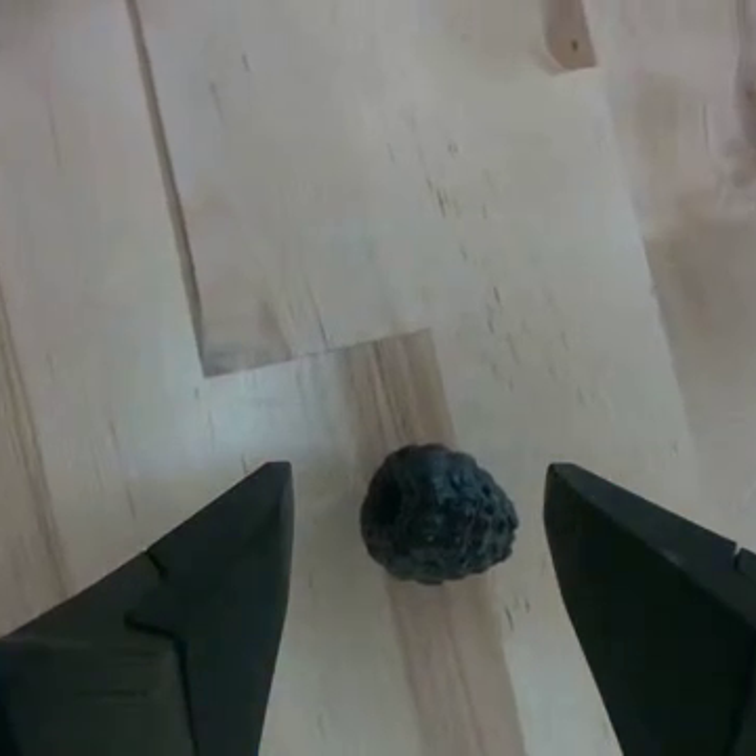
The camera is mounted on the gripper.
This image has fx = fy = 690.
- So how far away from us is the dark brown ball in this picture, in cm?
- 11.1 centimeters from the camera.
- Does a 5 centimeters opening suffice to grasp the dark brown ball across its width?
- yes
